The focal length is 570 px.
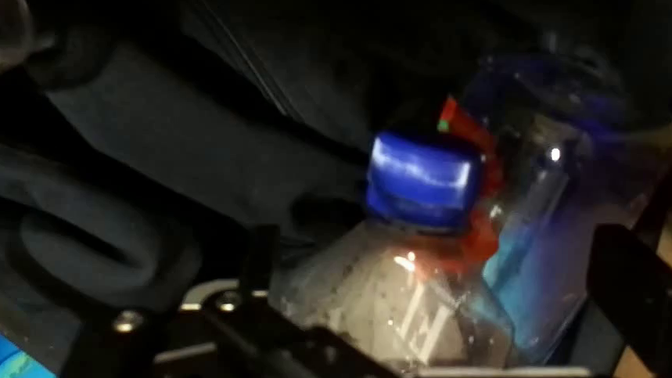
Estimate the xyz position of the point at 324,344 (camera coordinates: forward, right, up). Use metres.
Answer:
(0.095, -0.002, -0.026)

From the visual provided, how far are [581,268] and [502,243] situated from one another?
0.03m

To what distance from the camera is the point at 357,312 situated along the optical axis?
0.516 feet

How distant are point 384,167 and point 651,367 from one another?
0.264ft

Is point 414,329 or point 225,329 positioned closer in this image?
point 225,329

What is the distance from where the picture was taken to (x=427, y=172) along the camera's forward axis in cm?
15.6

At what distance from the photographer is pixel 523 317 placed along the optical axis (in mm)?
196

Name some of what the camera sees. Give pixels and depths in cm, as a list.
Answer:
- blue cap (424, 179): 15.6 cm

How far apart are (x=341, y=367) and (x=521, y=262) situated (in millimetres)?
118

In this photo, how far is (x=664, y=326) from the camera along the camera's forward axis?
129mm

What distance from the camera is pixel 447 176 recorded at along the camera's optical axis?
155mm

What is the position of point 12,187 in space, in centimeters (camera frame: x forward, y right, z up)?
(17.0, -9.6, 0.0)

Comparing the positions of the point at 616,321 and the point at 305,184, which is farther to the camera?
the point at 305,184

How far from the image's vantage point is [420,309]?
0.16 meters

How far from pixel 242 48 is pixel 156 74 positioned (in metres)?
0.03

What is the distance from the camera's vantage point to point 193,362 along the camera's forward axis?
0.11m

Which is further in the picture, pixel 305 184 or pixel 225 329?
pixel 305 184

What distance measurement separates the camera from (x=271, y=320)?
110mm
